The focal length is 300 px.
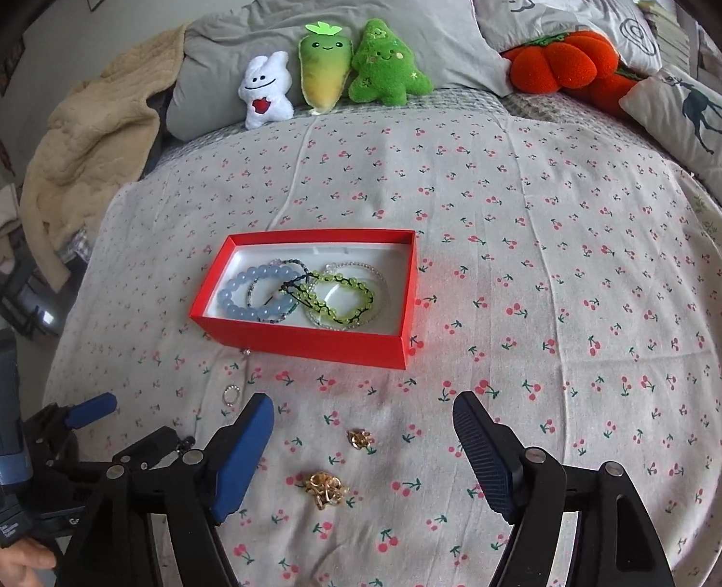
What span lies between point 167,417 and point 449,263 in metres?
0.304

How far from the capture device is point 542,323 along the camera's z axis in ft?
0.702

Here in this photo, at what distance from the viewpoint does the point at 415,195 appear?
1.063 feet

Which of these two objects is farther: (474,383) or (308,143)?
(308,143)

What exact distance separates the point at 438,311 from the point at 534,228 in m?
0.154

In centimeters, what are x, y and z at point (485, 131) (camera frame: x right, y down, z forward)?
(17.3, -23.2, 35.0)

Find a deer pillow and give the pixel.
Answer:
(696, 120)

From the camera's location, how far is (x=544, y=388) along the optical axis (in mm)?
182

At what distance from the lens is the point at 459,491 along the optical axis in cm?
15.4

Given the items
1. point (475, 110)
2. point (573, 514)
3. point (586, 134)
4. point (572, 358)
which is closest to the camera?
point (573, 514)

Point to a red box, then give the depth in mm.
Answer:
(310, 342), 208 mm

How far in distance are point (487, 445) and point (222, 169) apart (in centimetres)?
51.0

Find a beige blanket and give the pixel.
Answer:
(93, 144)

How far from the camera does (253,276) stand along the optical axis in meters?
0.252

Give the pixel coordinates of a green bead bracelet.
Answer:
(346, 301)

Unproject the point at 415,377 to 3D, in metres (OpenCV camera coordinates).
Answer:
(0.041, 0.063, 0.213)

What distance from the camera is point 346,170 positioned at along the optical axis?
364 mm

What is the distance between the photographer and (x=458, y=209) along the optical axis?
0.308 metres

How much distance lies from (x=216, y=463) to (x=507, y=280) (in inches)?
9.81

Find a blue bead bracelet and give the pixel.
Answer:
[245,298]

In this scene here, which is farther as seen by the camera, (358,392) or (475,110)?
(475,110)

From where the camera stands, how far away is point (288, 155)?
40.1 cm

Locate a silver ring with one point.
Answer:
(231, 395)
